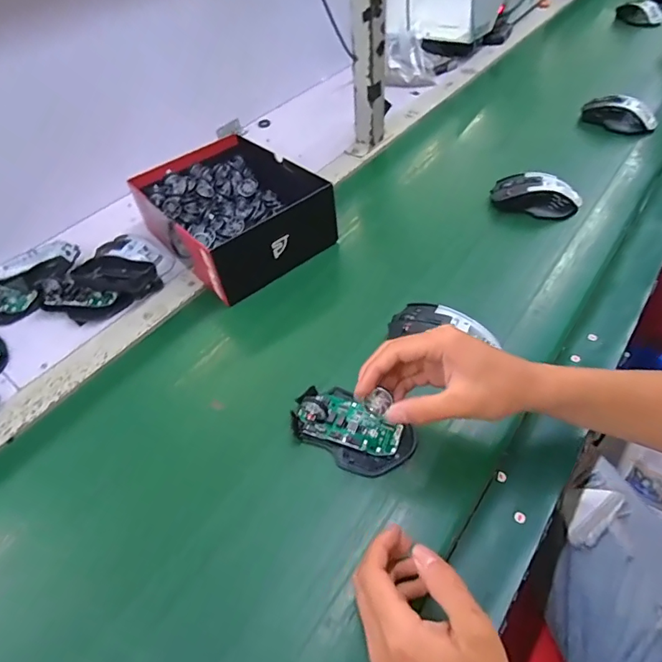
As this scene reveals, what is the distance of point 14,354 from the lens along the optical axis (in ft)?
1.802

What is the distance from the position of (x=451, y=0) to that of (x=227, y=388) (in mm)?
1142

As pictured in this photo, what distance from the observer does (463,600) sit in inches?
11.62

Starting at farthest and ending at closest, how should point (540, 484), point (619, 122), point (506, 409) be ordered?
1. point (619, 122)
2. point (540, 484)
3. point (506, 409)

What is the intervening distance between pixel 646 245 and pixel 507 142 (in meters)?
0.429

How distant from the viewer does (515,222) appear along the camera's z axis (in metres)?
0.656

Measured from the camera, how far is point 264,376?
1.921 ft

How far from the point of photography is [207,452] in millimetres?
505

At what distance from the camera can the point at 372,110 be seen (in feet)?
2.456

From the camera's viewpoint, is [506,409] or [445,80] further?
[445,80]

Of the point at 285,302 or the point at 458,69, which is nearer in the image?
the point at 285,302

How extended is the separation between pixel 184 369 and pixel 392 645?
0.367 meters

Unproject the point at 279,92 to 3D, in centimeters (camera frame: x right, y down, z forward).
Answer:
(-11.0, -50.8, 96.0)

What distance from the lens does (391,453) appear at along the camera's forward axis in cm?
42.4

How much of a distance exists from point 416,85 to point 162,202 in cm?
62.1

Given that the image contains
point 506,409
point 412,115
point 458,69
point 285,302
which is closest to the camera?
point 506,409

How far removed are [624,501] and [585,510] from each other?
0.041 m

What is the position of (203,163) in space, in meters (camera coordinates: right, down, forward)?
(-0.202, -0.264, 0.712)

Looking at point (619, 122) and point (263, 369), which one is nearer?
point (263, 369)

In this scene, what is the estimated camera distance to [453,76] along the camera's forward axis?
97.2 centimetres

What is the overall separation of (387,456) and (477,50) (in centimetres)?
101.6

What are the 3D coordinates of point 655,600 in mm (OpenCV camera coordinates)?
(314, 260, 467)

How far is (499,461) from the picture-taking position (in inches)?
16.95
